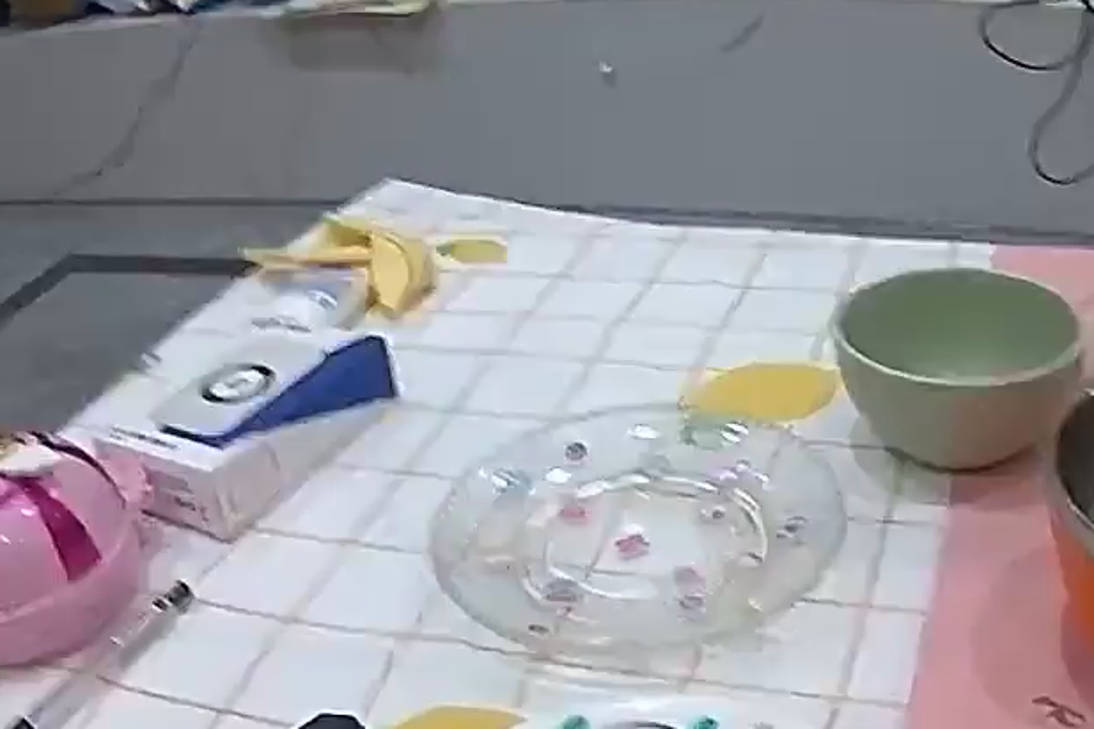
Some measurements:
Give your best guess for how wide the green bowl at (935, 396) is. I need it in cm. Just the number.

8.6

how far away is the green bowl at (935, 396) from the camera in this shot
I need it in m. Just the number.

0.456

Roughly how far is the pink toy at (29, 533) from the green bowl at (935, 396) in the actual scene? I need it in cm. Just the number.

31.6

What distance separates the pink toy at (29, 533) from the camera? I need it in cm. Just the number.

40.2

